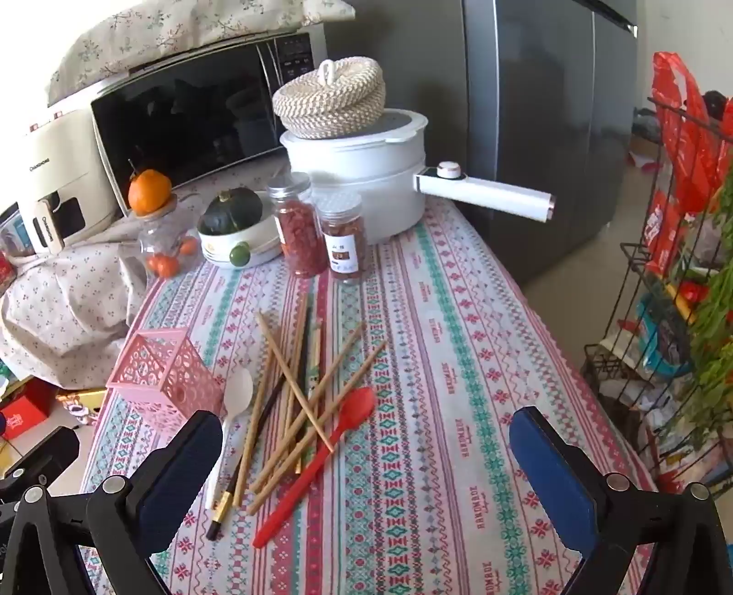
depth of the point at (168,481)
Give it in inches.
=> approximately 2.6 inches
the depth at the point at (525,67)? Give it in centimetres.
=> approximately 46.6 centimetres
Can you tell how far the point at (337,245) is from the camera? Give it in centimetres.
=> approximately 43.4 centimetres
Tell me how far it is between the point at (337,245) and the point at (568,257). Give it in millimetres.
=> approximately 976 millimetres
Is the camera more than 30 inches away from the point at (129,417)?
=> no
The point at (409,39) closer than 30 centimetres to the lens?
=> no
